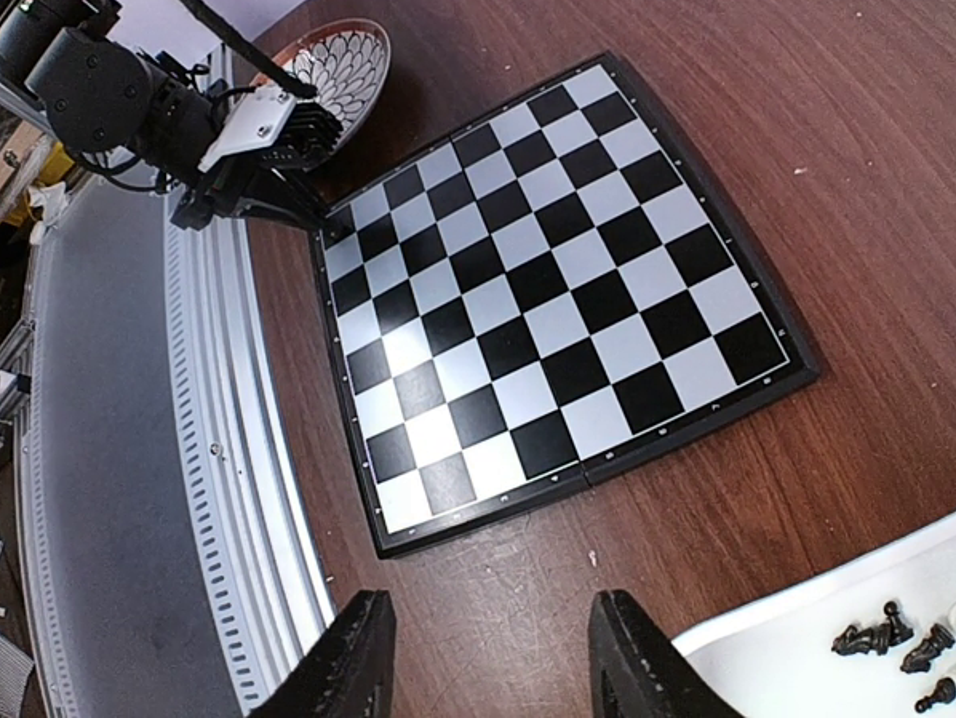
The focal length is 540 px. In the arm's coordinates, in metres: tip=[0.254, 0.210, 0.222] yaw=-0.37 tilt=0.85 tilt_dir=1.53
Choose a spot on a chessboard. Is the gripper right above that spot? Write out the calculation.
Chessboard: at (555, 309)
Where the gripper would land: (628, 557)
Error right in the picture ≈ -0.030 m
Error up in the picture ≈ 0.146 m
Picture right, in the arm's axes = (cos(yaw), sin(yaw)) = (cos(-0.37), sin(-0.37)) = (0.932, -0.362)
Picture up, in the arm's axes = (-sin(yaw), cos(yaw)) = (0.362, 0.932)
Move = error right · picture right + error up · picture up = -0.030 · (0.932, -0.362) + 0.146 · (0.362, 0.932) = (0.025, 0.147) m
Goal = tip + move = (0.254, 0.210) + (0.025, 0.147) = (0.279, 0.357) m
Length of the move = √(0.025² + 0.147²) = 0.149 m
Lined up (within 0.02 m)? 0.149 ≥ 0.02, so no
